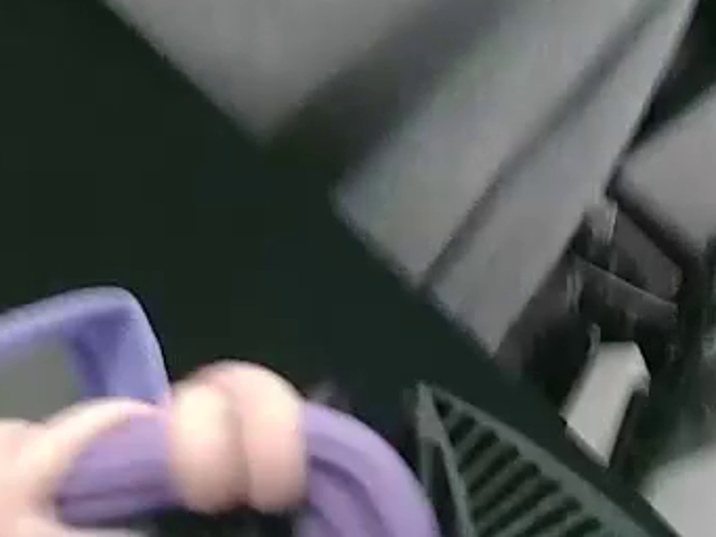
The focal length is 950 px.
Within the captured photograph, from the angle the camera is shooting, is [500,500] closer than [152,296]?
Yes

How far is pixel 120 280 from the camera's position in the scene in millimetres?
433

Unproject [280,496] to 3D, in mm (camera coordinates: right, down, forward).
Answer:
(-8, 23, 99)

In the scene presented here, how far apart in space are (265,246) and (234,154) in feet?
0.188

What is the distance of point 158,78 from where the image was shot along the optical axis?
1.675 ft

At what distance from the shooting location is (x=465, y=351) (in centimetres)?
51.8

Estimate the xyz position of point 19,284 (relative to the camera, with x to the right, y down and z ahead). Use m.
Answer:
(-0.137, 0.006, 0.408)

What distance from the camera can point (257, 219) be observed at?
492 millimetres

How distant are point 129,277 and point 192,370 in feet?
0.165

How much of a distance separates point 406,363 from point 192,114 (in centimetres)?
17.2

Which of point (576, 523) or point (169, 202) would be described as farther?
point (169, 202)

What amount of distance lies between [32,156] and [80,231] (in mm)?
42

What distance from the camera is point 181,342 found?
16.96 inches

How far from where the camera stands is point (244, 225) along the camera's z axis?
485mm

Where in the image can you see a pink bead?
[225, 439]

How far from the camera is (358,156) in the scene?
60.7 cm

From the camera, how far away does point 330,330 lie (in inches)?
18.82
